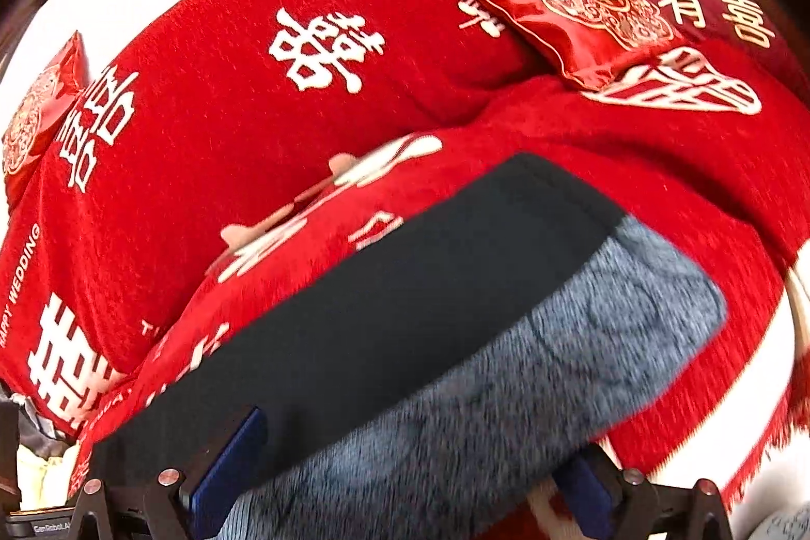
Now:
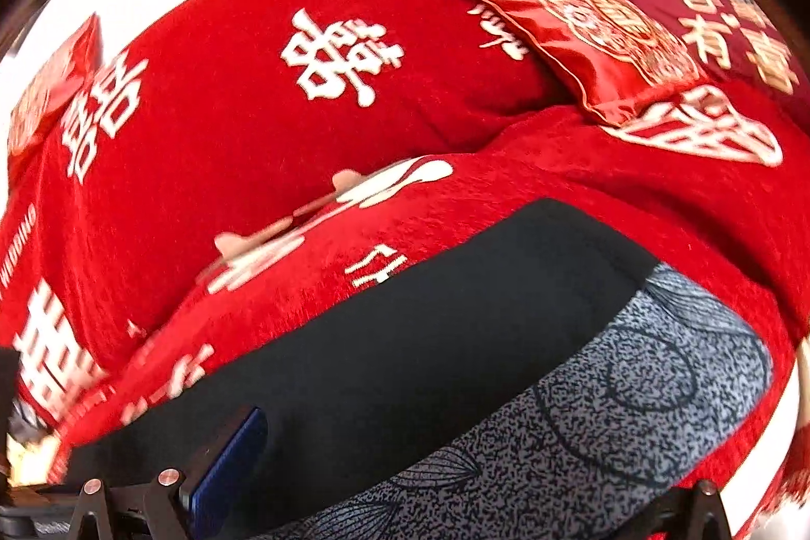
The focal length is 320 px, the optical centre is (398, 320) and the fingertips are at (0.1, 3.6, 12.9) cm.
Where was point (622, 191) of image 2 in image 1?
[600, 147]
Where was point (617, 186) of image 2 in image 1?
[596, 143]
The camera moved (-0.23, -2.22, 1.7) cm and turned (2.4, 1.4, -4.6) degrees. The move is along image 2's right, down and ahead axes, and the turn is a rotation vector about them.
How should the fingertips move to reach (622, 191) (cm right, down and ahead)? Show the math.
Match in image 1: (600, 147)
Lens distortion: too large to triangulate
Depth by eye ≈ 21.5 cm
Right of the camera ≈ 20.0 cm
Down from the camera ≈ -11.5 cm
From the fingertips = (right, down, depth) - fingertips = (20.0, -11.5, 21.5) - (0.1, 3.6, 12.9) = (19.9, -15.1, 8.6) cm
Between the fingers? no
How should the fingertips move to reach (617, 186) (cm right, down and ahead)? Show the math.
Match in image 1: (596, 143)
Lens distortion: too large to triangulate
Depth by eye ≈ 21.8 cm
Right of the camera ≈ 19.8 cm
Down from the camera ≈ -12.1 cm
From the fingertips = (right, down, depth) - fingertips = (19.8, -12.1, 21.8) - (0.1, 3.6, 12.9) = (19.7, -15.7, 8.9) cm
Between the fingers? no
